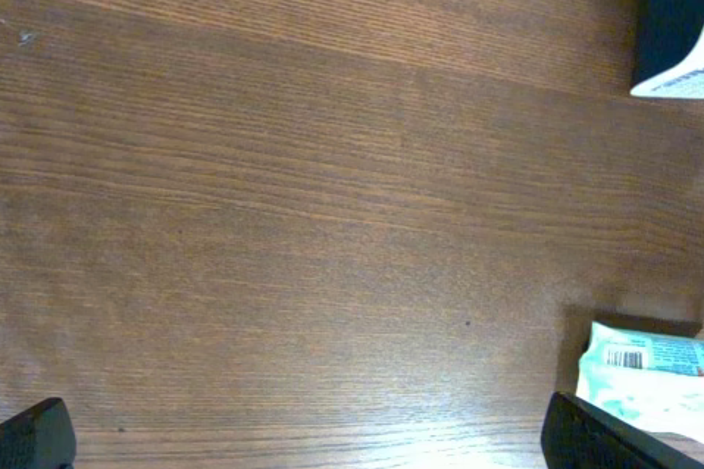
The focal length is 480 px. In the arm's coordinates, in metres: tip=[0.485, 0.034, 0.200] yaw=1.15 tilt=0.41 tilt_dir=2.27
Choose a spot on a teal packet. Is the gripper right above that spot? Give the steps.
Teal packet: pixel (651, 375)
Where the gripper would land: (246, 277)
Offset right in the picture ≈ 0.287 m
Offset up in the picture ≈ -0.073 m
Picture right, in the arm's axes = (cos(yaw), sin(yaw)) = (cos(1.15), sin(1.15)) = (0.408, 0.913)
Picture up, in the arm's axes = (-sin(yaw), cos(yaw)) = (-0.913, 0.408)
Move = offset right × picture right + offset up × picture up = 0.287 × (0.408, 0.913) + (-0.073) × (-0.913, 0.408) = (0.184, 0.232) m
Goal = tip + move = (0.485, 0.034) + (0.184, 0.232) = (0.669, 0.266) m
Length of the move = √(0.184² + 0.232²) = 0.296 m
Lined up (within 0.02 m)? 0.296 ≥ 0.02, so no
